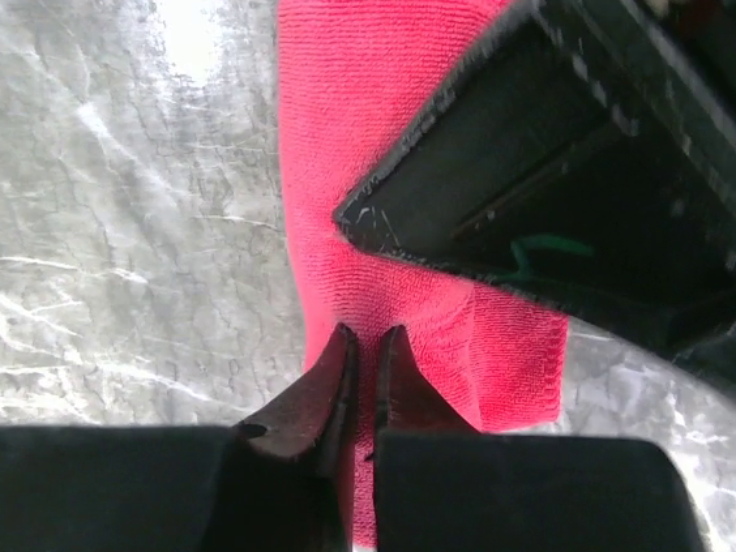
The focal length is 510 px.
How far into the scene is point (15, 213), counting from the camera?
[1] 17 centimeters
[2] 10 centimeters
[1] 17 centimeters
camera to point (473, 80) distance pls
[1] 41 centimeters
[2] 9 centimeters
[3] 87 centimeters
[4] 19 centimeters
[2] 9 centimeters
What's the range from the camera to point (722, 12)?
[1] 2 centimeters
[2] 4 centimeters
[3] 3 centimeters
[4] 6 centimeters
[4] 6 centimeters
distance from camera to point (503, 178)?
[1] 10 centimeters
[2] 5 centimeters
[1] 10 centimeters
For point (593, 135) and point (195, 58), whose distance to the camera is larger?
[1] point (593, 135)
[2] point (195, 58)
[2] point (195, 58)
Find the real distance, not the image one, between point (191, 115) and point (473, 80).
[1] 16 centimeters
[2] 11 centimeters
[2] 11 centimeters
